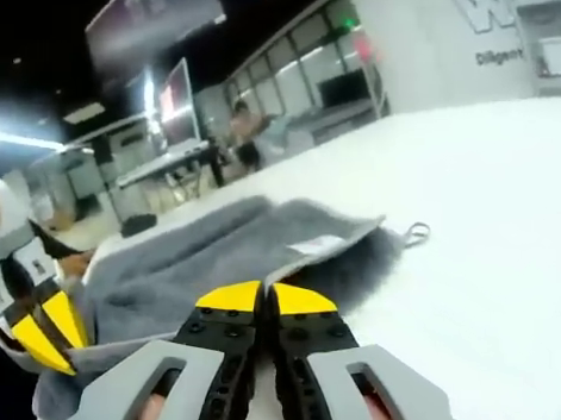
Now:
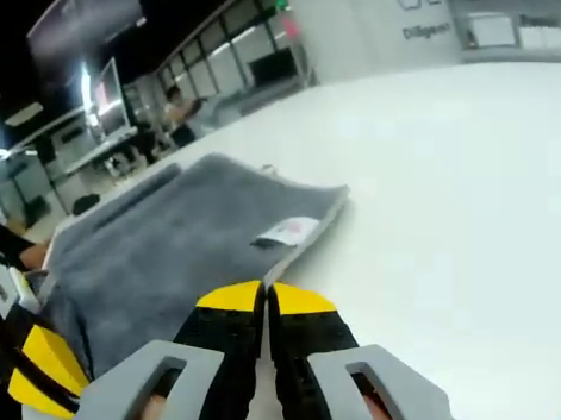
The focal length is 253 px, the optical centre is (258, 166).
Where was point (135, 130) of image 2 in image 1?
[205, 144]
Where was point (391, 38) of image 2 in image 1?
[464, 64]
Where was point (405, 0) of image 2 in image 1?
[477, 23]
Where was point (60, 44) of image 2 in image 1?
[122, 41]
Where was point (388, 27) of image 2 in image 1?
[461, 52]
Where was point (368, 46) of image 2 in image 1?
[441, 72]
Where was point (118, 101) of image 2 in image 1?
[187, 108]
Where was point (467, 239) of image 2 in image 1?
out of view
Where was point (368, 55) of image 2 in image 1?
[441, 81]
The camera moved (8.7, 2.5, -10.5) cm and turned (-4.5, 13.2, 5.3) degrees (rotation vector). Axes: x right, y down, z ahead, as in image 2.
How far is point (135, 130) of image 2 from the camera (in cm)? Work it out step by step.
In image 1: (205, 144)
Lens distortion: too large to triangulate
Depth by eye ≈ 71.4 cm
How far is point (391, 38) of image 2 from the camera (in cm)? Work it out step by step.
In image 1: (464, 64)
Lens distortion: too large to triangulate
Depth by eye ≈ 213.1 cm
